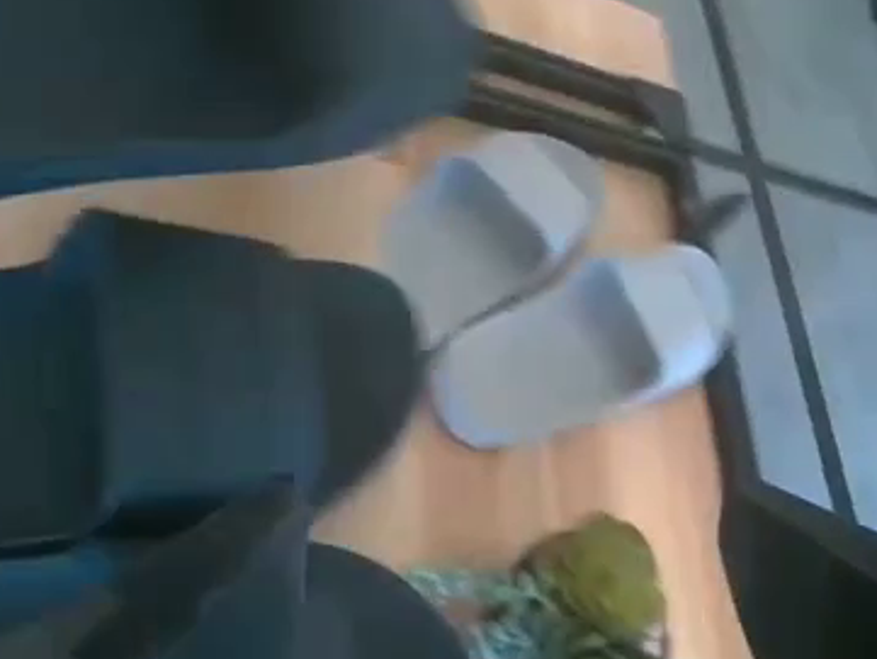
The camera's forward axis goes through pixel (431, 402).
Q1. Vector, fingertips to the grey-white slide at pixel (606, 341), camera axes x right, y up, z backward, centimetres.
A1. (10.6, 5.6, -43.0)

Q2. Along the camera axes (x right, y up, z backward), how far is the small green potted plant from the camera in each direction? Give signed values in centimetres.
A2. (6.6, -11.6, -39.2)

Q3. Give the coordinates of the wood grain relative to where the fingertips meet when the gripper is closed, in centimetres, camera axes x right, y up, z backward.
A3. (0.2, -4.7, -37.3)

